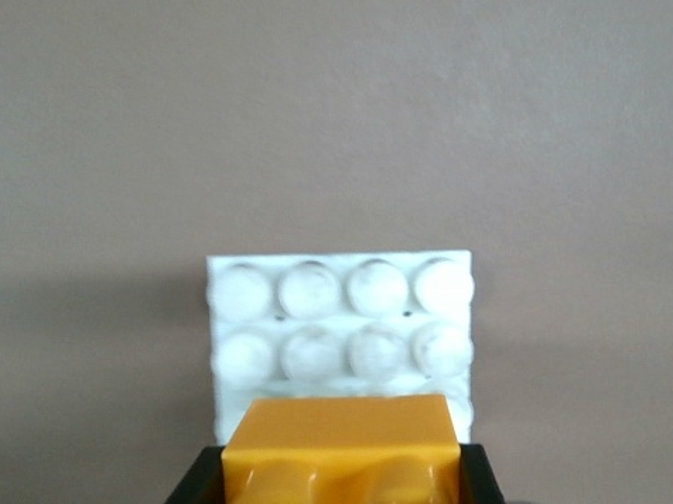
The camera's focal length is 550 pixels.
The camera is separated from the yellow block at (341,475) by 13.7 centimetres.
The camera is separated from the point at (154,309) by 27.6 centimetres.
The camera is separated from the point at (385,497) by 12.4 centimetres.
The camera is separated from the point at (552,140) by 27.2 centimetres.
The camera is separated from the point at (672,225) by 27.8 centimetres.
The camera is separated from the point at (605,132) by 27.2 centimetres.
